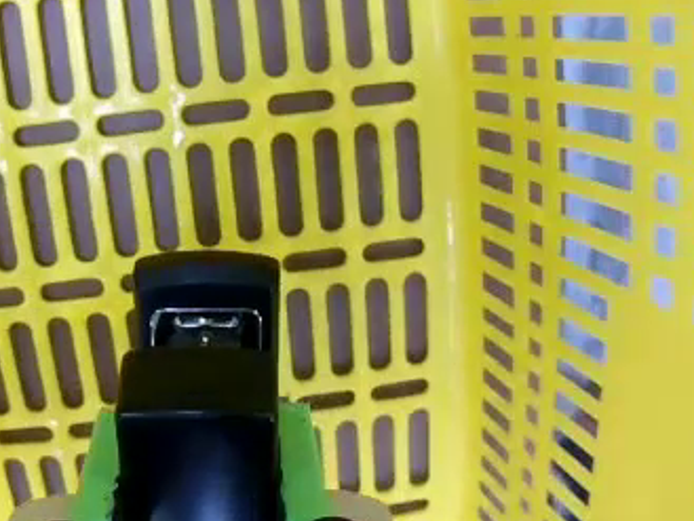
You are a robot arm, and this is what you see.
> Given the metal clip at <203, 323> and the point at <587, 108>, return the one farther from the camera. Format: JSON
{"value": "point at <587, 108>"}
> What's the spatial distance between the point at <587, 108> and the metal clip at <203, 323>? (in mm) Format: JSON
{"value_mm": 112}
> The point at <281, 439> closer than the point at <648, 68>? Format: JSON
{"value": true}
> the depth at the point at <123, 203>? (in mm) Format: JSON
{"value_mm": 240}
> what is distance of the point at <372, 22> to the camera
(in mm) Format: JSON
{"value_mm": 240}
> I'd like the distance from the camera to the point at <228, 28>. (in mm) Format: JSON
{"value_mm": 233}
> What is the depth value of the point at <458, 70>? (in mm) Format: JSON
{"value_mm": 245}
